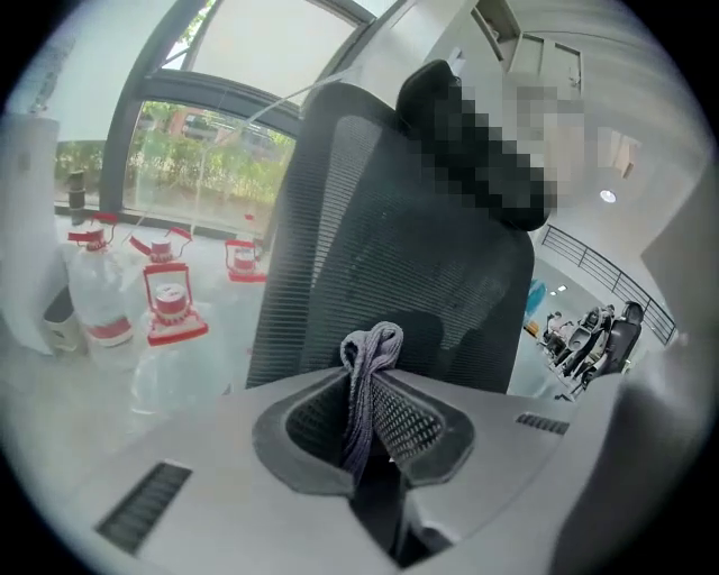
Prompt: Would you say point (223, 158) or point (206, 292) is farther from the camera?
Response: Point (223, 158)

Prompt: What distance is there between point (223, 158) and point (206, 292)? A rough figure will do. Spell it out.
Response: Seventy centimetres

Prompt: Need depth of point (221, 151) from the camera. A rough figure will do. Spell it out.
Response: Fifty-six centimetres

